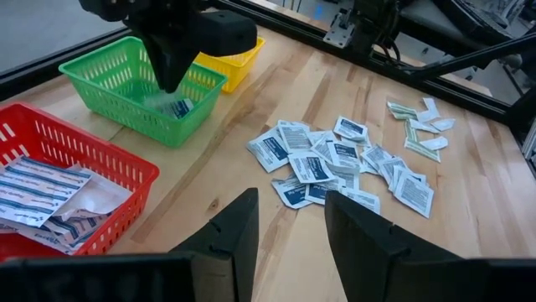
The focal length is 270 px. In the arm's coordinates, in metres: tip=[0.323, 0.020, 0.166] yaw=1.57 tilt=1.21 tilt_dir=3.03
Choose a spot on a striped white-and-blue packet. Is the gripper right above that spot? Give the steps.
Striped white-and-blue packet: at (39, 185)
Spot straight below the gripper: below the picture
Error right in the picture ≈ -0.171 m
Error up in the picture ≈ 0.079 m
Picture right, in the arm's axes = (cos(yaw), sin(yaw)) = (cos(1.57), sin(1.57)) = (0.001, 1.000)
Picture up, in the arm's axes = (-sin(yaw), cos(yaw)) = (-1.000, 0.001)
Move = error right · picture right + error up · picture up = -0.171 · (0.001, 1.000) + 0.079 · (-1.000, 0.001) = (-0.079, -0.171) m
Target = tip + move = (0.323, 0.020) + (-0.079, -0.171) = (0.244, -0.151) m
Length of the move = √((-0.079)² + (-0.171)²) = 0.188 m
Lined up (within 0.02 m)? 0.188 ≥ 0.02, so no
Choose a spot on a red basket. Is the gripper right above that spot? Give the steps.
Red basket: at (39, 137)
Spot straight below the gripper: below the picture
Error right in the picture ≈ -0.202 m
Error up in the picture ≈ 0.132 m
Picture right, in the arm's axes = (cos(yaw), sin(yaw)) = (cos(1.57), sin(1.57)) = (0.001, 1.000)
Picture up, in the arm's axes = (-sin(yaw), cos(yaw)) = (-1.000, 0.001)
Move = error right · picture right + error up · picture up = -0.202 · (0.001, 1.000) + 0.132 · (-1.000, 0.001) = (-0.132, -0.202) m
Target = tip + move = (0.323, 0.020) + (-0.132, -0.202) = (0.191, -0.182) m
Length of the move = √((-0.132)² + (-0.202)²) = 0.241 m
Lined up (within 0.02 m)? 0.241 ≥ 0.02, so no
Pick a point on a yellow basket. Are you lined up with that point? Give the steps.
Yellow basket: at (233, 65)
Spot straight below the gripper: below the picture
Error right in the picture ≈ -0.040 m
Error up in the picture ≈ 0.292 m
Picture right, in the arm's axes = (cos(yaw), sin(yaw)) = (cos(1.57), sin(1.57)) = (0.001, 1.000)
Picture up, in the arm's axes = (-sin(yaw), cos(yaw)) = (-1.000, 0.001)
Move = error right · picture right + error up · picture up = -0.040 · (0.001, 1.000) + 0.292 · (-1.000, 0.001) = (-0.292, -0.040) m
Target = tip + move = (0.323, 0.020) + (-0.292, -0.040) = (0.031, -0.020) m
Length of the move = √((-0.292)² + (-0.040)²) = 0.295 m
Lined up (within 0.02 m)? 0.295 ≥ 0.02, so no
